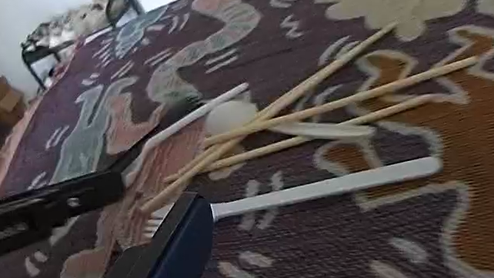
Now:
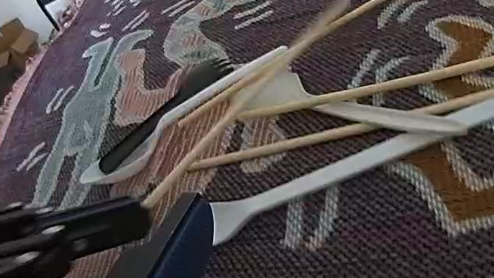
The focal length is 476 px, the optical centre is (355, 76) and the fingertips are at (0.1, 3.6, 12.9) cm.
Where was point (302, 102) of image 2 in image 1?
[258, 125]
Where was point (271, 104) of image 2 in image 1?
[235, 128]
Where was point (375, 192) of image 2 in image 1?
[310, 184]
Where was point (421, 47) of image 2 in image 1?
[351, 76]
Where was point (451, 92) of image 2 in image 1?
[371, 107]
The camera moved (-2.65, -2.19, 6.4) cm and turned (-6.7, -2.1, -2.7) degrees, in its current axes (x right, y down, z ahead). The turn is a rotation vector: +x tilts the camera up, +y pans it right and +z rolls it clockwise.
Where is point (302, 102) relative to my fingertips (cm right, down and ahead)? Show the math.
In image 1: (258, 125)
Lens distortion: small
With the camera's turn undone = (258, 125) rotated by (6.7, 2.1, 2.7) degrees = (276, 65)
Disparity in y = 65 - 102 = -37 px
Pixels from centre = 65 - 76 = -11 px
Depth = (focal length · move down - pixels from centre · move ahead) / disparity = (476 · (-2.19) - (-11) · 6.4) / (-37) = (-1042.44 - (-70.4)) / (-37) = -972.04 / (-37) = 26.3 cm
Right of the camera = (x - centre x) · depth / focal length = (302 - 355) · 26.3 / 476 = -2.9 cm
Down from the camera = (y - centre y) · depth / focal length = (102 - 76) · 26.3 / 476 = 1.4 cm
From the fingertips = (right, down, depth) - fingertips = (-2.9, 1.4, 26.3) - (0.1, 3.6, 12.9) = (-3.0, -2.2, 13.4) cm
Between the fingers? no
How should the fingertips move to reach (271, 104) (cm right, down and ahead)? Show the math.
In image 1: (235, 128)
Lens distortion: small
With the camera's turn undone = (235, 128) rotated by (6.7, 2.1, 2.7) degrees = (253, 67)
Disparity in y = 67 - 104 = -37 px
Pixels from centre = 67 - 76 = -9 px
Depth = (focal length · move down - pixels from centre · move ahead) / disparity = (476 · (-2.19) - (-9) · 6.4) / (-37) = (-1042.44 - (-57.6)) / (-37) = -984.84 / (-37) = 26.6 cm
Right of the camera = (x - centre x) · depth / focal length = (271 - 355) · 26.6 / 476 = -4.7 cm
Down from the camera = (y - centre y) · depth / focal length = (104 - 76) · 26.6 / 476 = 1.6 cm
From the fingertips = (right, down, depth) - fingertips = (-4.7, 1.6, 26.6) - (0.1, 3.6, 12.9) = (-4.8, -2.0, 13.7) cm
Between the fingers? no
